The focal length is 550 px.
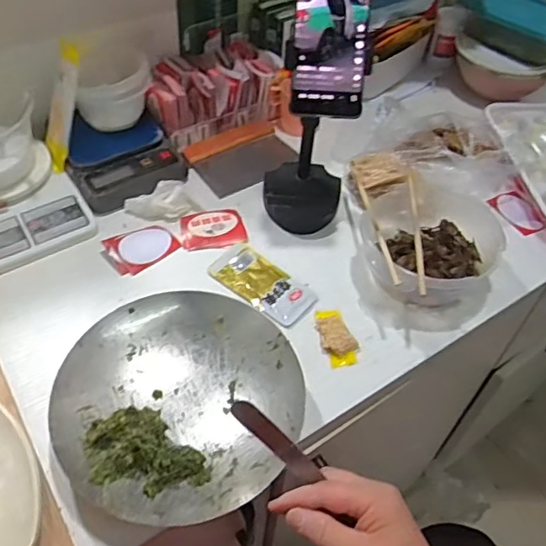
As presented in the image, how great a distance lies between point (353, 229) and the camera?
707 millimetres

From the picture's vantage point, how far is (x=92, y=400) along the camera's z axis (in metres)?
0.512

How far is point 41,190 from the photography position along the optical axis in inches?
27.02

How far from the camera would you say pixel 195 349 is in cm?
56.1

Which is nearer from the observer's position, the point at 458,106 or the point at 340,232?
the point at 340,232

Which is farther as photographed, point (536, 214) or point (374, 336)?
point (536, 214)

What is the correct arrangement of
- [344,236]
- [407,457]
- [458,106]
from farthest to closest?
[407,457] → [458,106] → [344,236]

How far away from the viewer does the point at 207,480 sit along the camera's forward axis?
18.65 inches

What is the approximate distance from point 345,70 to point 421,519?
1053 millimetres

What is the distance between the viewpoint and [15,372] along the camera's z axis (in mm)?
563

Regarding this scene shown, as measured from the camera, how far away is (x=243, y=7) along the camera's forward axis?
0.855 meters

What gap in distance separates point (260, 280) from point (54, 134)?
1.092ft

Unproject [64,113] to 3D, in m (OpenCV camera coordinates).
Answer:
(-0.263, -0.202, 0.676)

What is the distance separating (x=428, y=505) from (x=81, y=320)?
930 mm

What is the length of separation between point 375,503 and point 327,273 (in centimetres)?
30.5

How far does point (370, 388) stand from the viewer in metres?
0.566

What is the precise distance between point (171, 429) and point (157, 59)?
0.563 metres

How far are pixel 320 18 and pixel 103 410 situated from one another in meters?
0.427

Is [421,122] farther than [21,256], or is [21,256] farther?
[421,122]

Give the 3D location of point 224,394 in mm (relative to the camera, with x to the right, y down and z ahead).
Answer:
(-48, 118, 537)

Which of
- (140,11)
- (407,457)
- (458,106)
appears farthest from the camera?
(407,457)

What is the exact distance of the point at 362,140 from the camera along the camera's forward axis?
0.787 m

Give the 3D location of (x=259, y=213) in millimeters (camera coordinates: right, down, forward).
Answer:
(-18, -78, 714)
